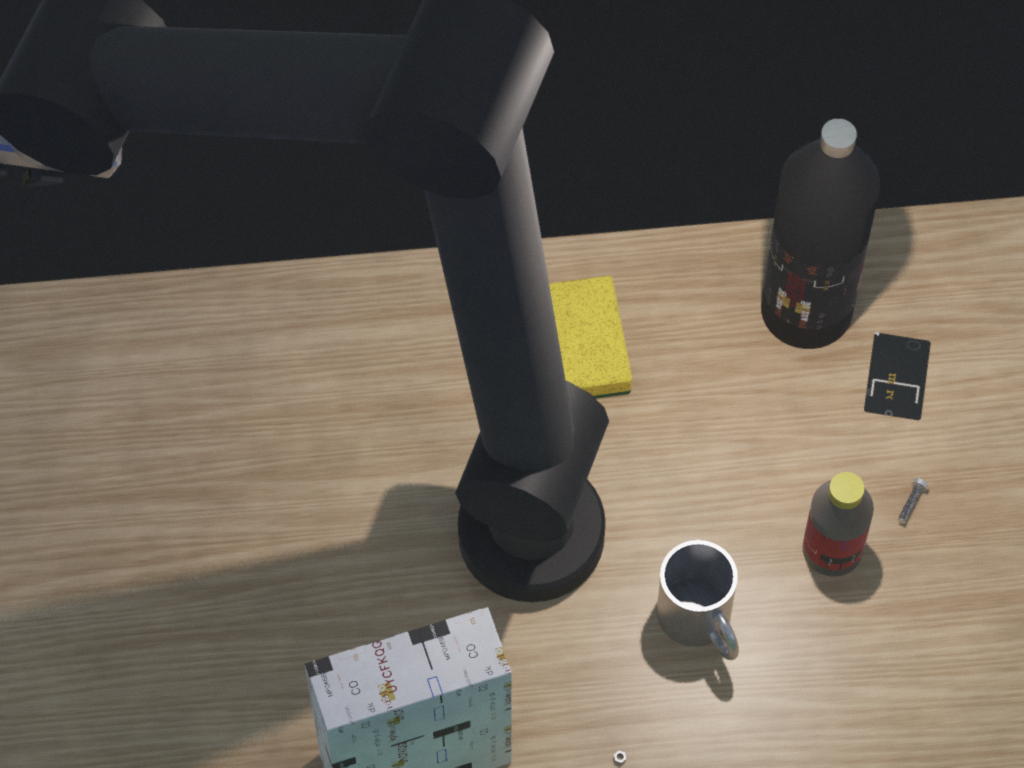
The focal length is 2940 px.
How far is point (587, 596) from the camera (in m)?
2.664
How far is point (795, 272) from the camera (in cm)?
266.6
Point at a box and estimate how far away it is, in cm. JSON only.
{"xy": [416, 699], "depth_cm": 239.1}
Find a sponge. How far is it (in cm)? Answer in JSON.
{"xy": [591, 336], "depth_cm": 275.4}
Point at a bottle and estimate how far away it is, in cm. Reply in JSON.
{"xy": [838, 525], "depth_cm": 258.8}
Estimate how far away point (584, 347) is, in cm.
274.9
